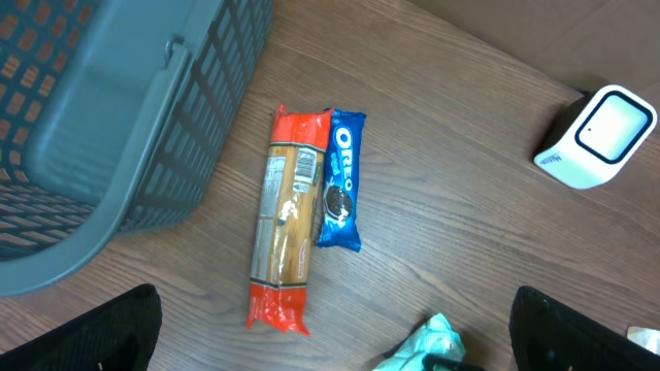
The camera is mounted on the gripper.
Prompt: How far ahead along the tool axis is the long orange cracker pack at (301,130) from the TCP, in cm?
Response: 35.9 cm

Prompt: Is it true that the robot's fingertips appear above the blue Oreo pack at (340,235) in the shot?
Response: no

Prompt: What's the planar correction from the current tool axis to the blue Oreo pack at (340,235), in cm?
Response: 1.2 cm to the right; 18.0 cm down

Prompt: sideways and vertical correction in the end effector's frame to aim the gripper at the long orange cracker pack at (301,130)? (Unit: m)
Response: 0.040 m to the left; 0.056 m down

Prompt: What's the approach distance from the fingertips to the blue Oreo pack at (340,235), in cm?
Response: 29.7 cm

